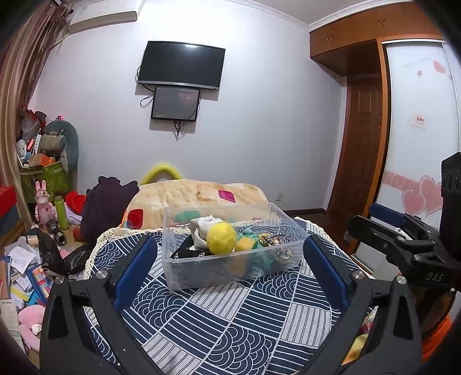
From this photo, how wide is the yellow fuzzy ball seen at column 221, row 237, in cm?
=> 4.2 centimeters
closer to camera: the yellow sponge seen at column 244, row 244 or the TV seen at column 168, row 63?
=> the yellow sponge
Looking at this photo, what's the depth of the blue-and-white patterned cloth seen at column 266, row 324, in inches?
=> 7.5 inches
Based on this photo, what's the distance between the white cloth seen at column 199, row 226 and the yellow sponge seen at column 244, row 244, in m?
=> 0.077 meters
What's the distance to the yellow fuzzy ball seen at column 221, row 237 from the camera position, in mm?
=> 232 millimeters
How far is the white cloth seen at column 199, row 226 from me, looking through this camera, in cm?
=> 26.2 centimeters
